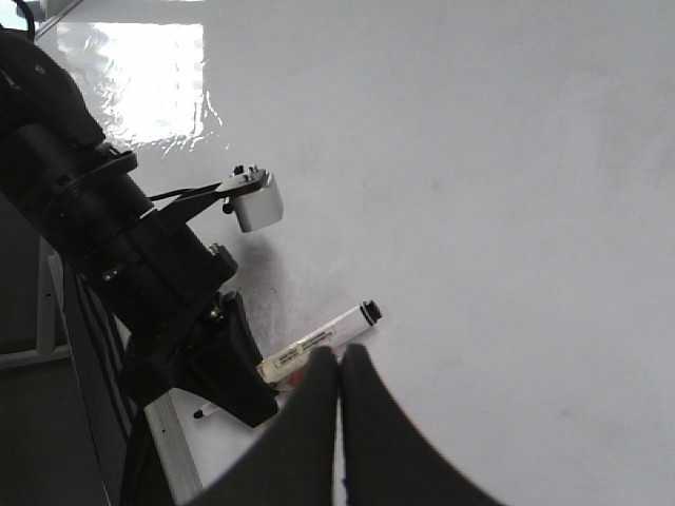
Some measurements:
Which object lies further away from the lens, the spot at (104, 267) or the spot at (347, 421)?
spot at (104, 267)
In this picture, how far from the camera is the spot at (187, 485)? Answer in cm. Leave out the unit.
33.2
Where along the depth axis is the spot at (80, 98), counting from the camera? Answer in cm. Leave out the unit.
28.3
